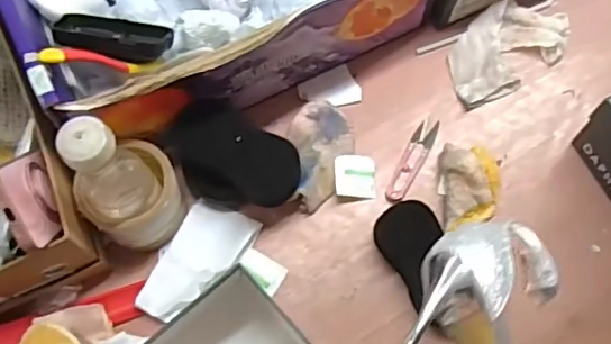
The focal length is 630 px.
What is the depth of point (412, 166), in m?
0.657
